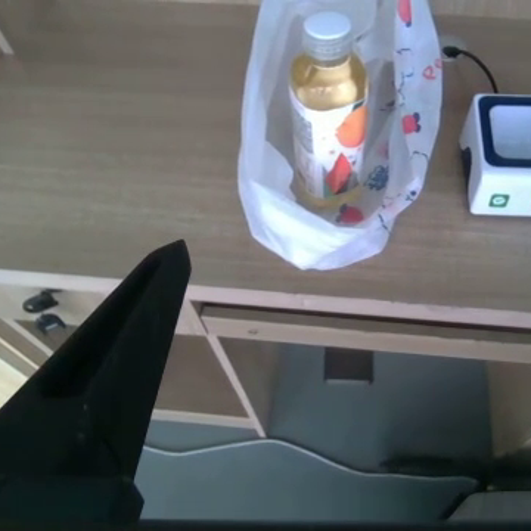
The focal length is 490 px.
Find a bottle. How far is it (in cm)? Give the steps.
Pixel: (326, 71)
Endpoints: (294, 111), (366, 111)
Size in pixels = 366 - 294 = 72 px
Actual size ≈ 6.2 cm
Distance from the camera = focal length × actual size / size in pixels = 490 × 6.2 / 72 = 42.2 cm
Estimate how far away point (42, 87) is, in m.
0.610
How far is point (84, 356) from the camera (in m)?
0.089
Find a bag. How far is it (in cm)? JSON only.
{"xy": [320, 241], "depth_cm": 39.8}
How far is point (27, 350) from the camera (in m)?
0.753
